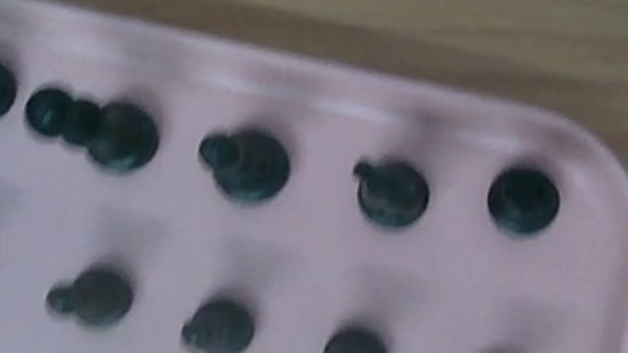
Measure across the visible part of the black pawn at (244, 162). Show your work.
Real size: about 1.8 cm
Endpoints: (244, 129), (244, 201)
Size in pixels = 201 - 129 = 72 px
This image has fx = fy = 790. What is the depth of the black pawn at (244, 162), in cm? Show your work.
Distance from the camera = focal length * real size / size in pixels = 790 * 1.8 / 72 = 19.8 cm
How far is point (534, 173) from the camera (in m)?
0.192
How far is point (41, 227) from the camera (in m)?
0.204
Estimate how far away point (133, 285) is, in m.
0.201
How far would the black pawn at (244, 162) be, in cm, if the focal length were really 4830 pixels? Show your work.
Distance from the camera = focal length * real size / size in pixels = 4830 * 1.8 / 72 = 120.8 cm
